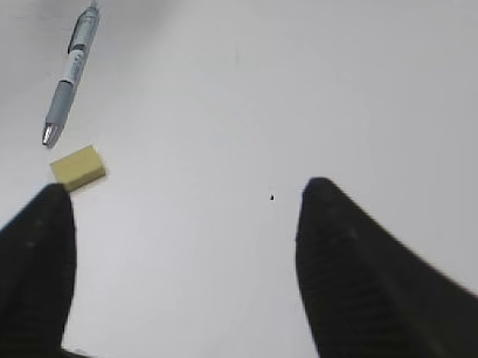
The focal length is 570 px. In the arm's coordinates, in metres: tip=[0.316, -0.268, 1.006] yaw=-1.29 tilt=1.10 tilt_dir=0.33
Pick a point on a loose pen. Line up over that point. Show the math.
Loose pen: pixel (71, 75)
Spot straight below the gripper: below the picture
Offset right in the picture ≈ -0.097 m
Offset up in the picture ≈ 0.226 m
Picture right, in the arm's axes = (cos(yaw), sin(yaw)) = (cos(-1.29), sin(-1.29)) = (0.277, -0.961)
Picture up, in the arm's axes = (-sin(yaw), cos(yaw)) = (0.961, 0.277)
Move = offset right × picture right + offset up × picture up = -0.097 × (0.277, -0.961) + 0.226 × (0.961, 0.277) = (0.190, 0.156) m
New position = tip + move = (0.316, -0.268) + (0.190, 0.156) = (0.506, -0.112) m
Length of the move = √(0.190² + 0.156²) = 0.246 m
Lined up before moving (within 0.02 m)? 0.246 ≥ 0.02, so no
